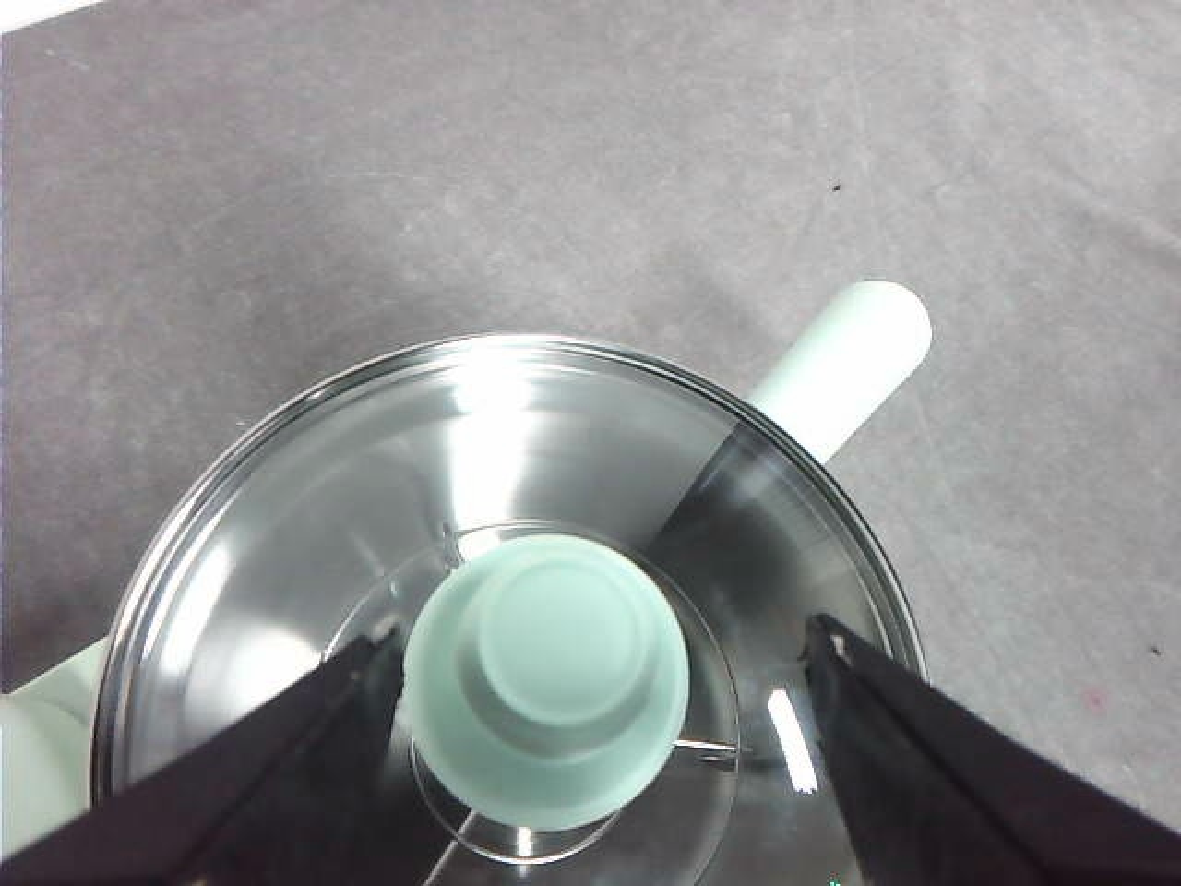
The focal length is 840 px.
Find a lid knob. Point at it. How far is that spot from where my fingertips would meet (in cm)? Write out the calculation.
Where the fingertips would meet: pixel (611, 645), depth ≈ 12.3 cm
Lid knob: pixel (548, 678), depth ≈ 12.4 cm
Forward = object depth - fingertip depth = 12.4 - 12.3 = 0.1 cm
Right of the fingertips ≈ -0.9 cm
Down from the fingertips ≈ 0.5 cm
Distance = sqrt(forward^2 + right^2 + down^2) = sqrt(0.1^2 + (-0.9)^2 + 0.5^2) = 1.0 cm
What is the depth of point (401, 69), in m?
0.422
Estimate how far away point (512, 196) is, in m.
0.398
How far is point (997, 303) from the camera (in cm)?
40.8
